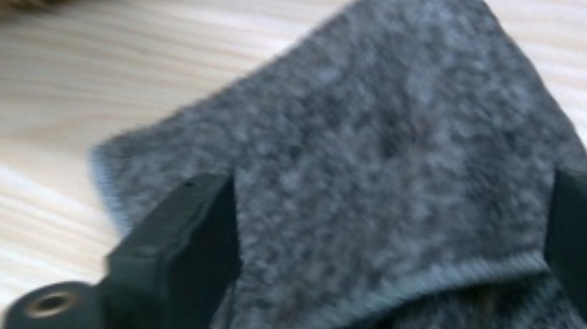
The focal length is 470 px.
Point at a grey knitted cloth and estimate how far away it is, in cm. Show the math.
Position in the image: (393, 139)
Edge pixels: (230, 324), (578, 145)
Apparent size = sqrt((578 - 230)^2 + (324 - 145)^2) = 391 px
True size ≈ 11.7 cm
Distance from the camera = focal length * true size / apparent size = 470 * 11.7 / 391 = 14.1 cm
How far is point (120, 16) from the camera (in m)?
0.21
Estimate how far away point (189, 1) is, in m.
0.21
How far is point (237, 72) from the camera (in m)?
0.19
